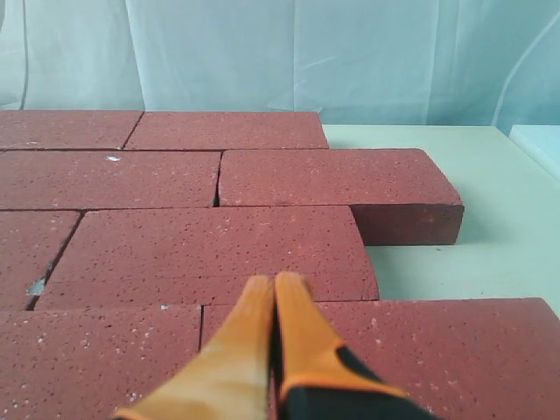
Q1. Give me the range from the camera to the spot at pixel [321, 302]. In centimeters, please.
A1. 29.2 centimeters

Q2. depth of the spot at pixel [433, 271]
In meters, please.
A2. 0.400 meters

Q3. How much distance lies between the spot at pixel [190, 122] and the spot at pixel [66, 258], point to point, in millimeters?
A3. 272 millimeters

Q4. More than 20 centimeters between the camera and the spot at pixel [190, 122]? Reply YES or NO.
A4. YES

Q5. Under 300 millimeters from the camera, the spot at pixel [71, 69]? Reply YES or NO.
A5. NO

